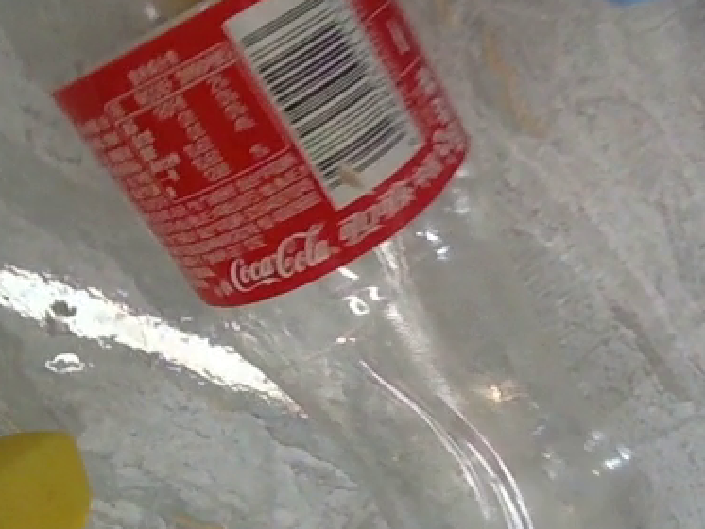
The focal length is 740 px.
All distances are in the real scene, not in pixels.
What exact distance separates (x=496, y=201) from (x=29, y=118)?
4.37 inches

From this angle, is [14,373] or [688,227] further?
[688,227]

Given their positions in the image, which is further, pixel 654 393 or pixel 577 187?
pixel 654 393

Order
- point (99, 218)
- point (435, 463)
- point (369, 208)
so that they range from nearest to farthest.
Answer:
point (369, 208) < point (99, 218) < point (435, 463)

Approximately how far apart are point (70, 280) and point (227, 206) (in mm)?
75

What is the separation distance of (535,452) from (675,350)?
0.05 m

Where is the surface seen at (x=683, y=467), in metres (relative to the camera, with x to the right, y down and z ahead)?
(0.108, 0.067, 0.237)

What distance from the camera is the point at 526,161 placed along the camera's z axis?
19.0 cm

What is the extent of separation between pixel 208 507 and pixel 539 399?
0.312ft

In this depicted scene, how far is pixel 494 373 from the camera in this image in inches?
8.26

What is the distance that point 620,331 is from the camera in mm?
214

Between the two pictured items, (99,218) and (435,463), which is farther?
(435,463)

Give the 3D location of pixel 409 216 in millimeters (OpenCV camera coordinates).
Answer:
(10, -8, 124)

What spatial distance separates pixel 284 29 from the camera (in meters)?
0.11

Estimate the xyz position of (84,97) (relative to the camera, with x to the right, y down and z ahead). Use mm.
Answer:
(-41, -26, 118)

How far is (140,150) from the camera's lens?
4.64 inches

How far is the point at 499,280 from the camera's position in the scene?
0.658ft

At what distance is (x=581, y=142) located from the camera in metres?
0.19

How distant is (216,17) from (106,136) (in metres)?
0.03

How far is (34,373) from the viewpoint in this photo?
0.18m

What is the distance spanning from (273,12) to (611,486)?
0.19 m

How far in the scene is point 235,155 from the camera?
0.12 m

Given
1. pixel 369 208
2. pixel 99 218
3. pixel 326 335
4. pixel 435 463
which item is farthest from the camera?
pixel 435 463
